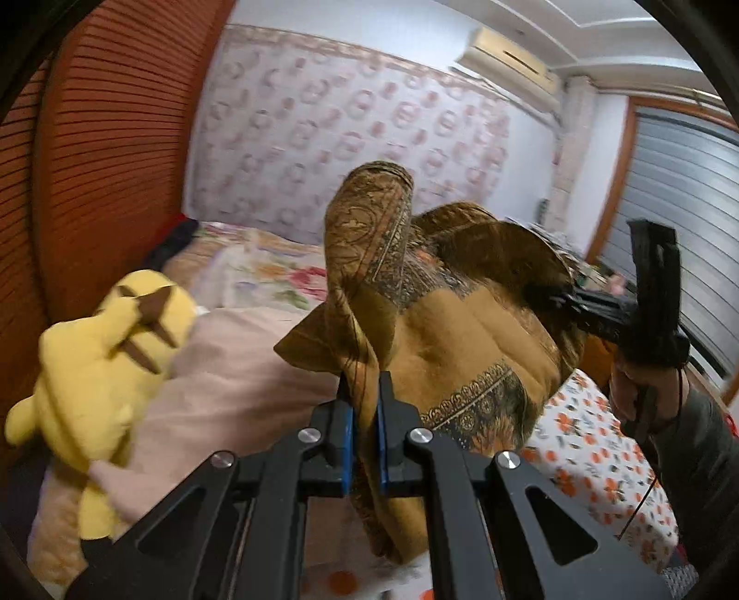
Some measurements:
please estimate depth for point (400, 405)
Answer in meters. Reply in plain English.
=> The camera is 0.094 metres from point (400, 405).
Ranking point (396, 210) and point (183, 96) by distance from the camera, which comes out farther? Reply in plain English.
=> It's point (183, 96).
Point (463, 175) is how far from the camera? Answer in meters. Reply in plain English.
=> 1.895 metres, roughly.
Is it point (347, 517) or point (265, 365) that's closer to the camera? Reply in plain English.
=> It's point (347, 517).
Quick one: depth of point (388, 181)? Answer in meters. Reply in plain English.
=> 0.128 metres, roughly.
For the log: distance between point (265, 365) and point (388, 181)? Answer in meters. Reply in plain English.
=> 0.183 metres
